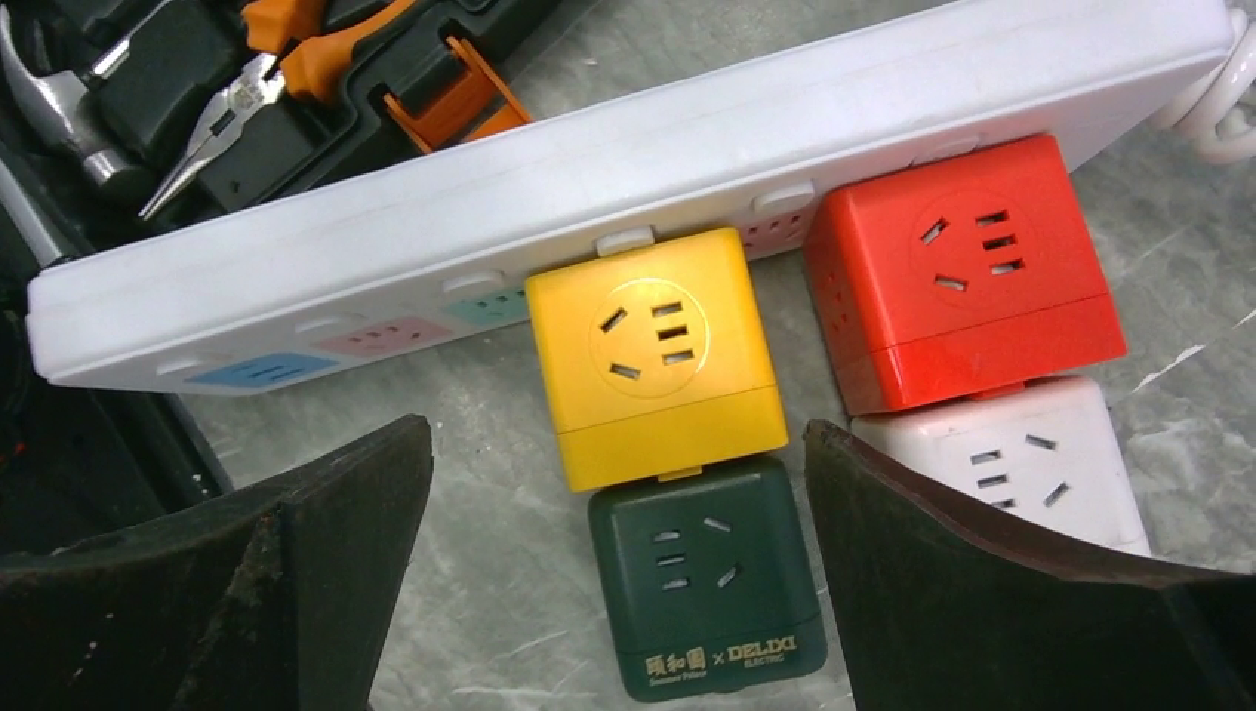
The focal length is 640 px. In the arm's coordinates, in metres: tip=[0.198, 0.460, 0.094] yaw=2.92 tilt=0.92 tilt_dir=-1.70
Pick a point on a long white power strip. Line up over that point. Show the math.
Long white power strip: at (372, 267)
Going straight down, the gripper lands at: (624, 428)
Error right in the picture ≈ -0.059 m
Error up in the picture ≈ 0.040 m
Picture right, in the arm's axes = (cos(yaw), sin(yaw)) = (cos(2.92), sin(2.92)) = (-0.976, 0.220)
Picture up, in the arm's axes = (-sin(yaw), cos(yaw)) = (-0.220, -0.976)
Move = error right · picture right + error up · picture up = -0.059 · (-0.976, 0.220) + 0.040 · (-0.220, -0.976) = (0.049, -0.052) m
Target = tip + move = (0.198, 0.460) + (0.049, -0.052) = (0.247, 0.408) m
Distance to move = √(0.049² + (-0.052)²) = 0.071 m
Lined up before the move (within 0.02 m)? 0.071 ≥ 0.02, so no
